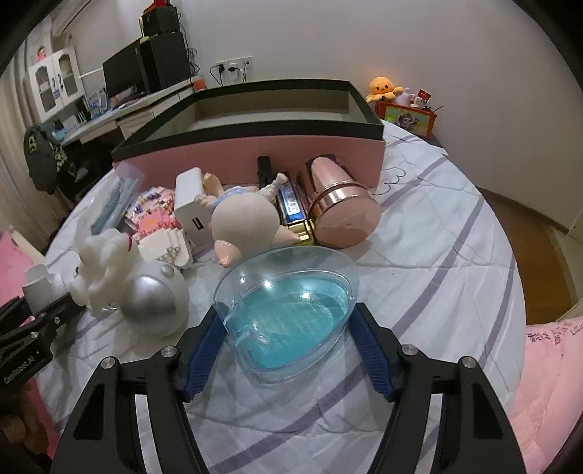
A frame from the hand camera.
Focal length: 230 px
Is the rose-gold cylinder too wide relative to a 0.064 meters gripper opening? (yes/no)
no
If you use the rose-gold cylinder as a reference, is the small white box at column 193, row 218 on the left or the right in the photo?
left
